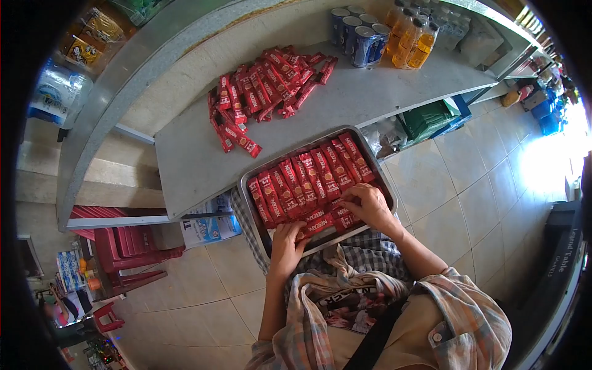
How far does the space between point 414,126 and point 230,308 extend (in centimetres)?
146.8

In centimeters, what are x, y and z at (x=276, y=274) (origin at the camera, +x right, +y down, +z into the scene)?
(-6.2, 16.1, 37.5)

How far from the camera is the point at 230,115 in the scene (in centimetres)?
47.1

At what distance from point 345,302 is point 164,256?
3.509ft

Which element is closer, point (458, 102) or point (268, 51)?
point (268, 51)

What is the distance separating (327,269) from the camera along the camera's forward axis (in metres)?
0.42

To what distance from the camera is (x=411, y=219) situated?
37.83 inches

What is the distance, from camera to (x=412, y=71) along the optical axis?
45.4 centimetres

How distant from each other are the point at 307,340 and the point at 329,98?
21.74 inches

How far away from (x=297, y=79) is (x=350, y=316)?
0.54 m

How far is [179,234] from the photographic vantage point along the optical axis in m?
1.21

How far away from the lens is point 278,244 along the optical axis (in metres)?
0.40

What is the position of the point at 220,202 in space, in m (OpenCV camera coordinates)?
(-0.431, 0.020, 0.887)

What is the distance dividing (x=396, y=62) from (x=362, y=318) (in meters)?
0.68

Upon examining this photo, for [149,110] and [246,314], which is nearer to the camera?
[149,110]

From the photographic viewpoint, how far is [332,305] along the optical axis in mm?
296

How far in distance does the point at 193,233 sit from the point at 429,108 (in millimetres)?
1253

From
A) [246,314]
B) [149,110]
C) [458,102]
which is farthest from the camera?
[246,314]

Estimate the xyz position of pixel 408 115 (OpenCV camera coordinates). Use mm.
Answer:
(479, -385, 725)

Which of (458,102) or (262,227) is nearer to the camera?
(262,227)

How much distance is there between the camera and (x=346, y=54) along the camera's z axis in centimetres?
45.2

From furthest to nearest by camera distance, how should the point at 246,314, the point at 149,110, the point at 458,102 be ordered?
the point at 246,314, the point at 458,102, the point at 149,110

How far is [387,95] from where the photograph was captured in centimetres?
46.7
